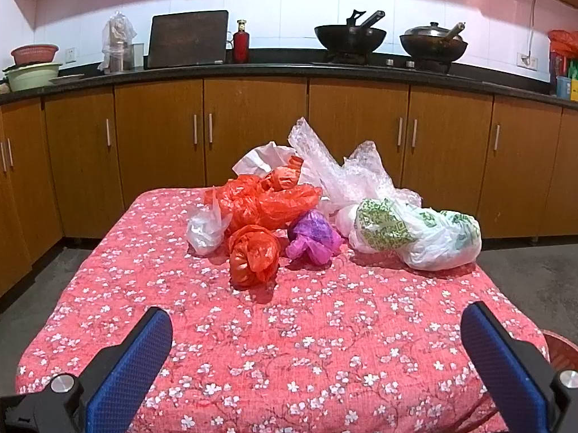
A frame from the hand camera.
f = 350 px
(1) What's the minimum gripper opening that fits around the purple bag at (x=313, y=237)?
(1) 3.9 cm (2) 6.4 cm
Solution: (2) 6.4 cm
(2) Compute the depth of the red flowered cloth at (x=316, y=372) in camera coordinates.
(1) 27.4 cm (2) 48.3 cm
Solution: (1) 27.4 cm
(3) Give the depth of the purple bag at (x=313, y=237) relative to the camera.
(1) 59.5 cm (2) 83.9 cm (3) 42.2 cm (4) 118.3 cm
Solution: (3) 42.2 cm
